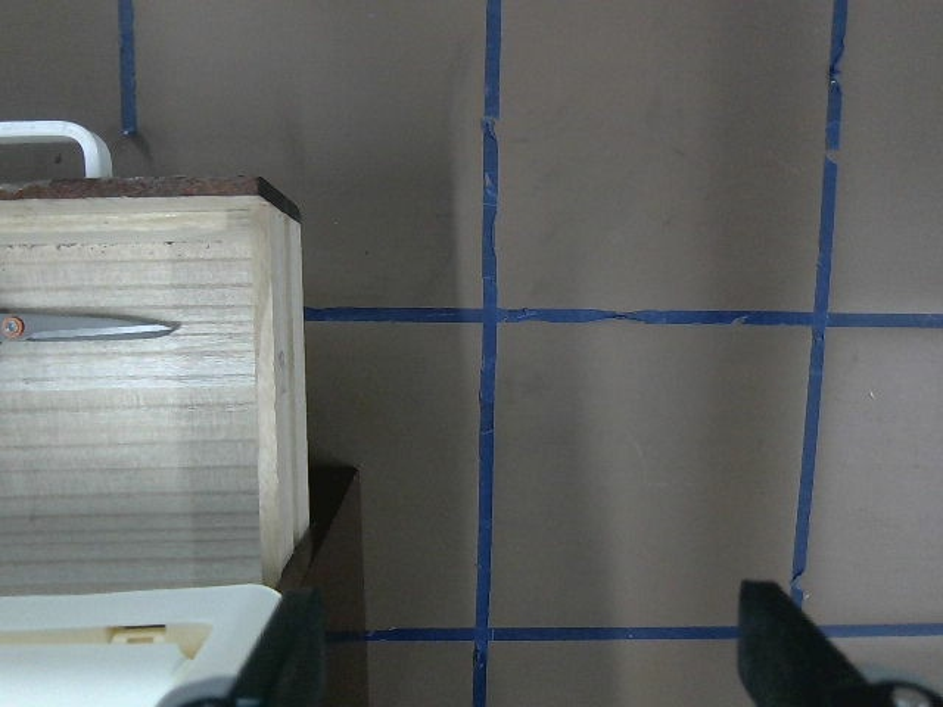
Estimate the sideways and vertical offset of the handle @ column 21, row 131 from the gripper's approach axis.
23.2 cm to the left / 15.0 cm up
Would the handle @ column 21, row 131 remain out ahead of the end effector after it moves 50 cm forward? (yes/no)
no
